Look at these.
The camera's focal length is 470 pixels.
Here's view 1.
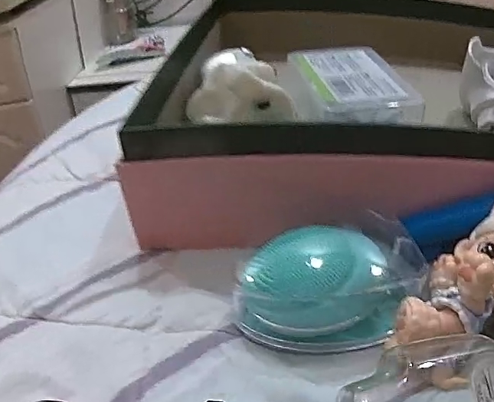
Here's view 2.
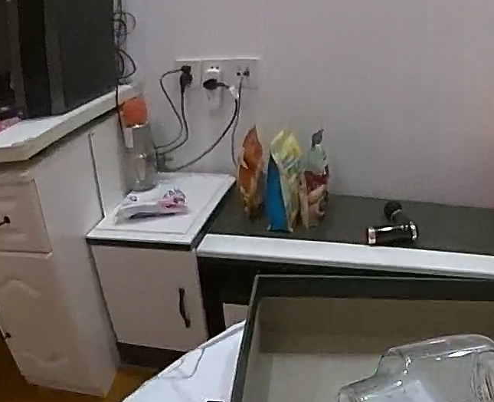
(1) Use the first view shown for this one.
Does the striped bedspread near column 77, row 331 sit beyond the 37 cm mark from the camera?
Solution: No.
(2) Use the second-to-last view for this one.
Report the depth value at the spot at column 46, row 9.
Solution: 100.9 cm.
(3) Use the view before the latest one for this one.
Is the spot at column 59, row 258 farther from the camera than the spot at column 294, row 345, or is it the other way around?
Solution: The spot at column 59, row 258.
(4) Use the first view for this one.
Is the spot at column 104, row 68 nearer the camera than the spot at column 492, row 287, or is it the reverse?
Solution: The spot at column 492, row 287.
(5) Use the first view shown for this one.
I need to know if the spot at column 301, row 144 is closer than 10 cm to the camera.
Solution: No.
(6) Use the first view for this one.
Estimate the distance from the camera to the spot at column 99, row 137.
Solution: 29.7 cm.
